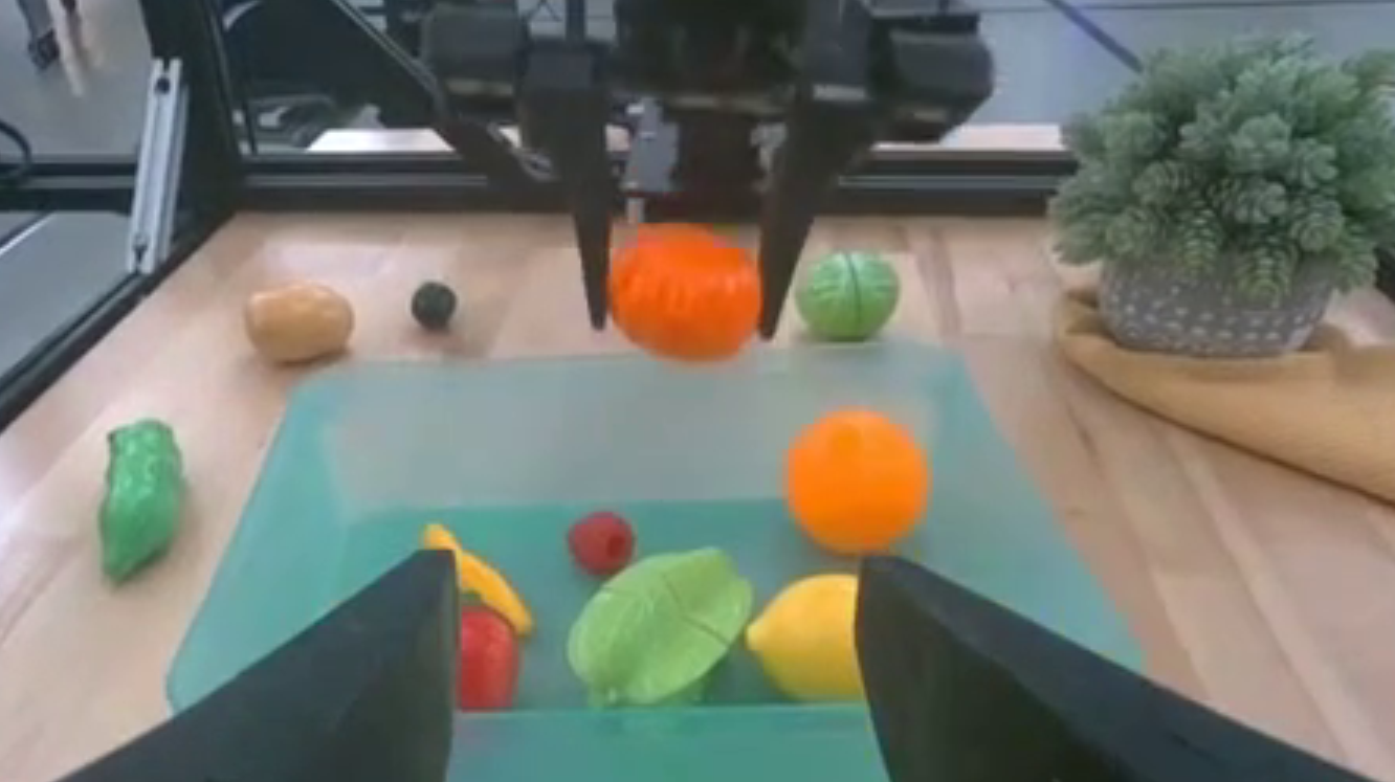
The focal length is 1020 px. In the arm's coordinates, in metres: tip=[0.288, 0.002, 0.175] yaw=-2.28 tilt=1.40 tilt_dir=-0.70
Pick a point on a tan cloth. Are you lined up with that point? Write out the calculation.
Tan cloth: pixel (1390, 416)
Where the gripper would land if lowered straight down: below the image
Offset right in the image ≈ 0.322 m
Offset up in the image ≈ 0.276 m
Image right, in the arm's axes = (cos(yaw), sin(yaw)) = (cos(-2.28), sin(-2.28)) = (-0.651, -0.759)
Image up, in the arm's axes = (-sin(yaw), cos(yaw)) = (0.759, -0.651)
Move = offset right * image right + offset up * image up = 0.322 * (-0.651, -0.759) + 0.276 * (0.759, -0.651) = (0.000, -0.424) m
Target = tip + move = (0.288, 0.002) + (0.000, -0.424) = (0.288, -0.422) m
Distance to move = sqrt(0.000^2 + (-0.424)^2) = 0.424 m
Lined up (within 0.02 m)? 0.424 >= 0.02, so no
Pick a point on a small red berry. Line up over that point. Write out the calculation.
Small red berry: pixel (601, 535)
Where the gripper would land if lowered straight down: below the image
Offset right in the image ≈ -0.002 m
Offset up in the image ≈ 0.234 m
Image right, in the arm's axes = (cos(yaw), sin(yaw)) = (cos(-2.28), sin(-2.28)) = (-0.651, -0.759)
Image up, in the arm's axes = (-sin(yaw), cos(yaw)) = (0.759, -0.651)
Move = offset right * image right + offset up * image up = -0.002 * (-0.651, -0.759) + 0.234 * (0.759, -0.651) = (0.179, -0.151) m
Target = tip + move = (0.288, 0.002) + (0.179, -0.151) = (0.467, -0.149) m
Distance to move = sqrt(0.179^2 + (-0.151)^2) = 0.234 m
Lined up already (within 0.02 m)? 0.234 >= 0.02, so no
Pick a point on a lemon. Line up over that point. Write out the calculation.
Lemon: pixel (796, 635)
Where the gripper would land if lowered straight down: below the image
Offset right in the image ≈ 0.057 m
Offset up in the image ≈ 0.161 m
Image right, in the arm's axes = (cos(yaw), sin(yaw)) = (cos(-2.28), sin(-2.28)) = (-0.651, -0.759)
Image up, in the arm's axes = (-sin(yaw), cos(yaw)) = (0.759, -0.651)
Move = offset right * image right + offset up * image up = 0.057 * (-0.651, -0.759) + 0.161 * (0.759, -0.651) = (0.085, -0.148) m
Target = tip + move = (0.288, 0.002) + (0.085, -0.148) = (0.373, -0.146) m
Distance to move = sqrt(0.085^2 + (-0.148)^2) = 0.171 m
Lined up already (within 0.02 m)? 0.171 >= 0.02, so no
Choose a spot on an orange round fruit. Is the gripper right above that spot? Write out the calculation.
Orange round fruit: pixel (859, 478)
Where the gripper would land if lowered straight down: below the image
Offset right in the image ≈ 0.093 m
Offset up in the image ≈ 0.230 m
Image right, in the arm's axes = (cos(yaw), sin(yaw)) = (cos(-2.28), sin(-2.28)) = (-0.651, -0.759)
Image up, in the arm's axes = (-sin(yaw), cos(yaw)) = (0.759, -0.651)
Move = offset right * image right + offset up * image up = 0.093 * (-0.651, -0.759) + 0.230 * (0.759, -0.651) = (0.114, -0.220) m
Target = tip + move = (0.288, 0.002) + (0.114, -0.220) = (0.402, -0.218) m
Distance to move = sqrt(0.114^2 + (-0.220)^2) = 0.248 m
Lined up (within 0.02 m)? 0.248 >= 0.02, so no
